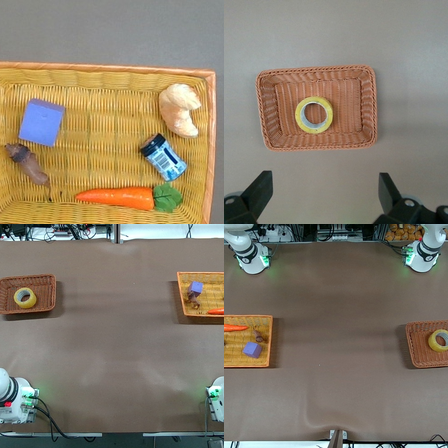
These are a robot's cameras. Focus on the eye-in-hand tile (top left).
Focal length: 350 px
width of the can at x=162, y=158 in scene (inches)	1.7
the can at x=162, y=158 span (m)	0.083
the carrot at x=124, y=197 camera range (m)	0.620
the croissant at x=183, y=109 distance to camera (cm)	55.5
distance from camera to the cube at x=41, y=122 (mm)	565
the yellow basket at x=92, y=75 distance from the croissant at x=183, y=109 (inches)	6.2
